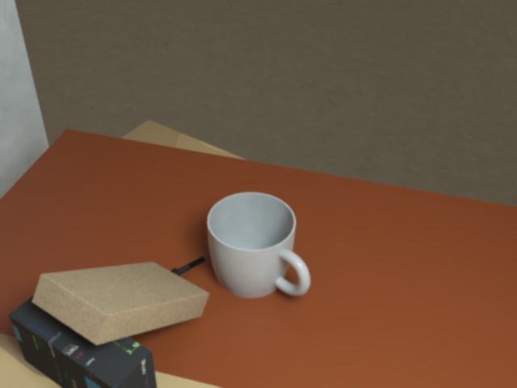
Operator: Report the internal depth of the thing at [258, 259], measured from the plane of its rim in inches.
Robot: 2.5
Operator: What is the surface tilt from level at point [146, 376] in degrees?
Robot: 90
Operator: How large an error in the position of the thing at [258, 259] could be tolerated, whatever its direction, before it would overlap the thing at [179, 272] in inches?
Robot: 0.4
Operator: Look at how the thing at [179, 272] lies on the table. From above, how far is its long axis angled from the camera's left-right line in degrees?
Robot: 39
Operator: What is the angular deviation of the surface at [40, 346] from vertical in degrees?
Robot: 0
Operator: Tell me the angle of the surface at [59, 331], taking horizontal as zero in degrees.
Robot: 0
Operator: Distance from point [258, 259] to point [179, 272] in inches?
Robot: 3.6
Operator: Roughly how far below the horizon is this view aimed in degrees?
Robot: 39
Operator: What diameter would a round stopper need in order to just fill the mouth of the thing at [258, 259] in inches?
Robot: 2.9
